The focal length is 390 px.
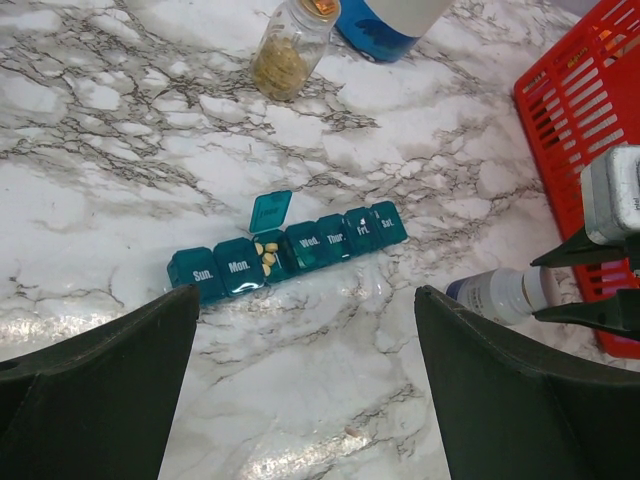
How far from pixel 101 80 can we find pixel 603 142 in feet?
1.67

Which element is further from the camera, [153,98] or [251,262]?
[153,98]

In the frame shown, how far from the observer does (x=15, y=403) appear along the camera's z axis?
61mm

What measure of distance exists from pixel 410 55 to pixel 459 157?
0.14 m

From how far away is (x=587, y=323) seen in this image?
26.3 cm

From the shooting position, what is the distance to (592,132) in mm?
448

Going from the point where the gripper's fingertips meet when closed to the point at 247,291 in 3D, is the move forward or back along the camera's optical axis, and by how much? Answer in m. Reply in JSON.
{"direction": "forward", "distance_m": 0.131}

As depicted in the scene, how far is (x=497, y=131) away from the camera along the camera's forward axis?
50.8 centimetres

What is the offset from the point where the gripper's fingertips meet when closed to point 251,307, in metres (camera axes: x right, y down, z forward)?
(-0.048, 0.029, 0.149)

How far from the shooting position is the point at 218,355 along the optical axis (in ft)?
0.91

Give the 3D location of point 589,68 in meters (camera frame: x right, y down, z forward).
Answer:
(0.306, -0.202, 0.444)

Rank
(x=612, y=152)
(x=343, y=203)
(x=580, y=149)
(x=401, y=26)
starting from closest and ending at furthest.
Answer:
(x=612, y=152) < (x=343, y=203) < (x=401, y=26) < (x=580, y=149)

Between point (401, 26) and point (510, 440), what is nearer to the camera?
point (510, 440)

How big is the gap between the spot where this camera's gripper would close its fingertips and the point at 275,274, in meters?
0.16

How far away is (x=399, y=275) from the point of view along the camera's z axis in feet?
1.21

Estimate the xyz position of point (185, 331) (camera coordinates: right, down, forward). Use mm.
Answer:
(-48, 30, 135)

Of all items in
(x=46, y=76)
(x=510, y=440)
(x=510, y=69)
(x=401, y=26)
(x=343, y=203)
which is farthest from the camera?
(x=510, y=69)

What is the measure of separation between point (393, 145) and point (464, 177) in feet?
0.33

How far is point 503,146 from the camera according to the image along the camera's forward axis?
504mm

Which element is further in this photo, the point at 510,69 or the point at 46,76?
the point at 510,69

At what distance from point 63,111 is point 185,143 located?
0.09 m

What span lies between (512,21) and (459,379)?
0.69 m

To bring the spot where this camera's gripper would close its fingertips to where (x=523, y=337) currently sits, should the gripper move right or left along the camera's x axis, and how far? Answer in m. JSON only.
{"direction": "right", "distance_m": 0.055}

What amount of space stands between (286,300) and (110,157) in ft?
0.55

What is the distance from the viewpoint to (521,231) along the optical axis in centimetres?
47.0

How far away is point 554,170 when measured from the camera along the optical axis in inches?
19.61

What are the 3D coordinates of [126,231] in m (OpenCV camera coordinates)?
(-0.138, -0.009, 0.274)
